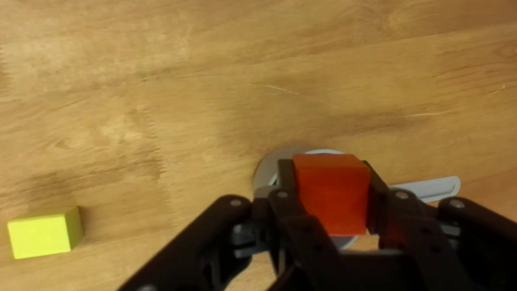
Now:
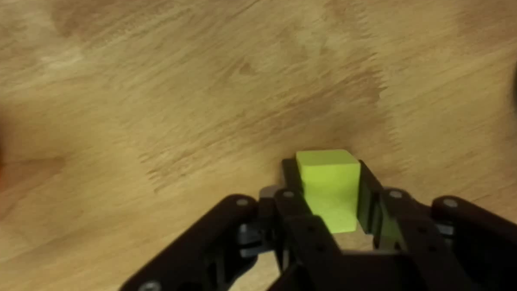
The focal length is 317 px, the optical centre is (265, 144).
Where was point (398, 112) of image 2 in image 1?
[173, 188]
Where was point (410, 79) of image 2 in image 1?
[182, 168]
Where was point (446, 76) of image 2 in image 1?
[208, 170]
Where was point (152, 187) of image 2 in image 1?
out of view
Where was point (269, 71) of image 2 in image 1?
[78, 148]
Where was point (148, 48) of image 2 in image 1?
out of view
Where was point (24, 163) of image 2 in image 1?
out of view
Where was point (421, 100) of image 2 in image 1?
[189, 183]
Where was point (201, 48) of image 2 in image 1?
[27, 125]
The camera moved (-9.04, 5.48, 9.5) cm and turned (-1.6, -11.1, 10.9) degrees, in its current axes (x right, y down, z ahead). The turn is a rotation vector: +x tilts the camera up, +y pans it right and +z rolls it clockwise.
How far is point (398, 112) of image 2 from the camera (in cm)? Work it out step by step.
Same point in image 1: (173, 188)
Lens distortion: small
Corrected for the turn = (173, 188) rotated by (1.6, 11.1, -10.9) degrees = (245, 188)
Disparity in x = 245 − 398 = -153 px
Pixels from centre = 245 − 265 = -20 px
Depth = (focal length × move right − pixels from centre × move ahead) / disparity = (317 × (-9.04) − (-20) × 9.5) / (-153) = (-2865.68 − (-190)) / (-153) = -2675.68 / (-153) = 17.5 cm
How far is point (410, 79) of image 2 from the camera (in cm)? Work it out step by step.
Same point in image 1: (182, 168)
Lens distortion: small
Corrected for the turn = (182, 168) rotated by (1.6, 11.1, -10.9) degrees = (250, 168)
Disparity in x = 250 − 410 = -160 px
Pixels from centre = 250 − 265 = -15 px
Depth = (focal length × move right − pixels from centre × move ahead) / disparity = (317 × (-9.04) − (-15) × 9.5) / (-160) = (-2865.68 − (-142.5)) / (-160) = -2723.18 / (-160) = 17.0 cm
